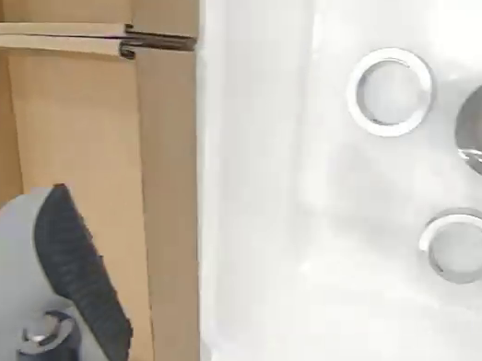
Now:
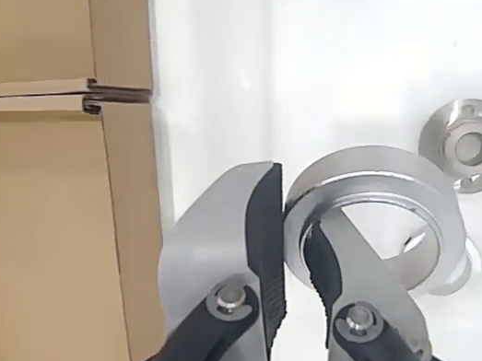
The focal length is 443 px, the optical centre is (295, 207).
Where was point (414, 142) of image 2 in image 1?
[452, 117]
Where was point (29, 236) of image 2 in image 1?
[83, 166]
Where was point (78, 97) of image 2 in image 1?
[116, 41]
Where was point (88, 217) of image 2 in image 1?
[133, 155]
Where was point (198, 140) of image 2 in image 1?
[235, 92]
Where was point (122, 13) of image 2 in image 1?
out of view
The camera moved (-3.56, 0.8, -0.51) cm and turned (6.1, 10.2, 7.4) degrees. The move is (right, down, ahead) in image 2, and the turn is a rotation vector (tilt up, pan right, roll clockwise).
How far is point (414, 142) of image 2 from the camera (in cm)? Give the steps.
Same point in image 1: (452, 117)
Lens distortion: small
Without the rotation = (452, 117) rotated by (-6.1, -10.2, -7.4) degrees = (357, 155)
Disparity in x = 357 − 414 = -57 px
Pixels from centre = 357 − 295 = 62 px
Depth = (focal length × move right − pixels from centre × move ahead) ÷ disparity = (443 × (-3.56) − 62 × (-0.51)) ÷ (-57) = (-1577.08 − (-31.62)) ÷ (-57) = -1545.46 ÷ (-57) = 27.1 cm
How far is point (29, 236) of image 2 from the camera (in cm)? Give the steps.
Same point in image 1: (83, 166)
Lens distortion: too large to triangulate
Depth by eye ≈ 34.2 cm
